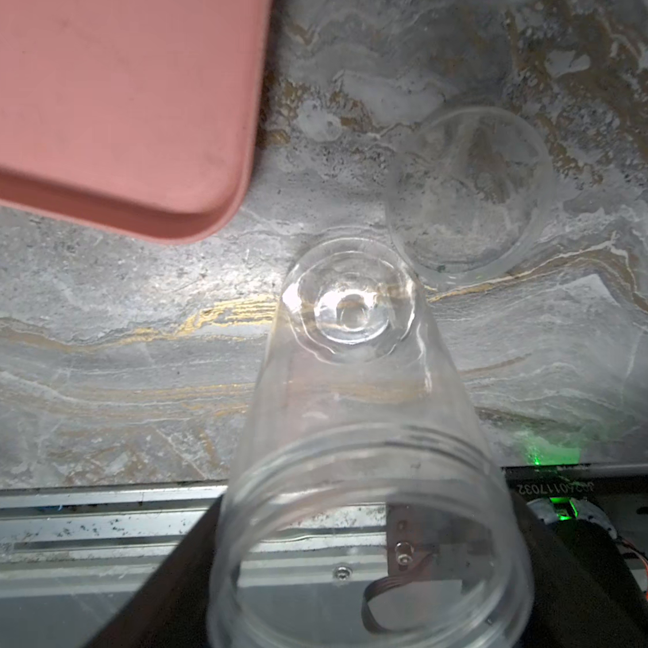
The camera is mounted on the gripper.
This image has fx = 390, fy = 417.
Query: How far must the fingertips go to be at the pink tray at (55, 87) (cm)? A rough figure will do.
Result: Approximately 17 cm.
